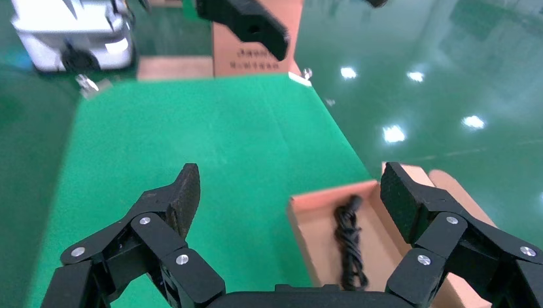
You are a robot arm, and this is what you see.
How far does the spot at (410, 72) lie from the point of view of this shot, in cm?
around 234.9cm
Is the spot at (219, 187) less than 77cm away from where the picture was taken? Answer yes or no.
yes
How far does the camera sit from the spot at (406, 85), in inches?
around 86.7in
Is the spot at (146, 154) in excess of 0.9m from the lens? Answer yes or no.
no
